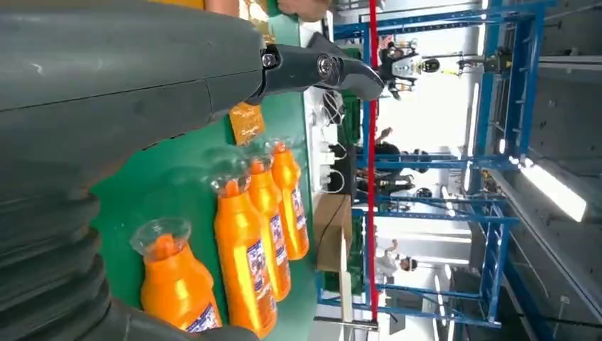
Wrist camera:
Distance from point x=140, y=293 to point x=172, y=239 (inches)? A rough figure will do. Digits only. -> 3
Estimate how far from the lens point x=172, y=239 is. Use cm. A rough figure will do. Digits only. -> 32
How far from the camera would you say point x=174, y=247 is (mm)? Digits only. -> 319
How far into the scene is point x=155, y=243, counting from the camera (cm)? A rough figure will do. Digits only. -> 31
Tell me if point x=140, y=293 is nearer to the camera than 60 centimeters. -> Yep
